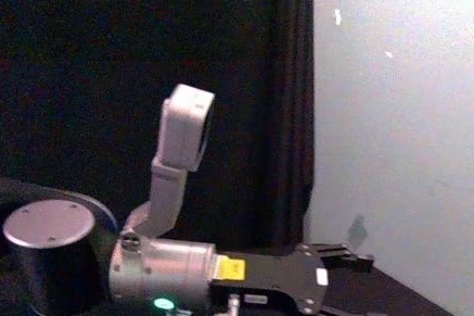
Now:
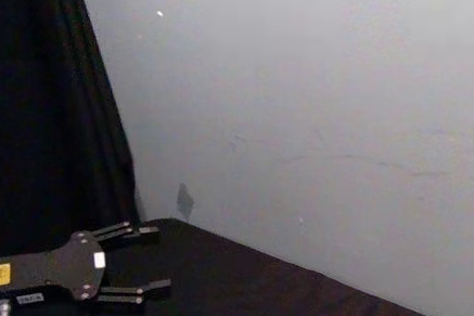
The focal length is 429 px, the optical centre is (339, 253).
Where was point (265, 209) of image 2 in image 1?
[451, 259]
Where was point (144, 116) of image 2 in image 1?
[340, 145]
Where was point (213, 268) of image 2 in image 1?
[383, 307]
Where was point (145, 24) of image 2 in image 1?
[369, 62]
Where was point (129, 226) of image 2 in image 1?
[346, 248]
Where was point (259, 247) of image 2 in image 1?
[431, 296]
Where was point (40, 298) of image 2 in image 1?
[264, 301]
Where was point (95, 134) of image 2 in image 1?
[290, 153]
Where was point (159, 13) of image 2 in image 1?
[388, 54]
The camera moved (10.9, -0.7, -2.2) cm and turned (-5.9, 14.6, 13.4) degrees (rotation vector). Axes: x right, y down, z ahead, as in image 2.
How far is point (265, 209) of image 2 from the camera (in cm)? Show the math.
Same point in image 1: (451, 259)
Lens distortion: small
Corrected for the turn = (451, 259) rotated by (5.9, -14.6, -13.4) degrees = (334, 202)
Shift in x = 334 − 265 = 69 px
Pixels from centre = 334 − 339 = -5 px
Depth = (focal length × move right − pixels from centre × move ahead) / shift = (429 × 10.9 − (-5) × (-2.2)) / 69 = (4676.1 − 11) / 69 = 4665.1 / 69 = 67.6 cm
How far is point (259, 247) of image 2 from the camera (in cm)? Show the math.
Same point in image 1: (431, 296)
Lens distortion: small
Corrected for the turn = (431, 296) rotated by (5.9, -14.6, -13.4) degrees = (323, 242)
Shift in x = 323 − 259 = 64 px
Pixels from centre = 323 − 339 = -16 px
Depth = (focal length × move right − pixels from centre × move ahead) / shift = (429 × 10.9 − (-16) × (-2.2)) / 64 = (4676.1 − 35.2) / 64 = 4640.9 / 64 = 72.5 cm
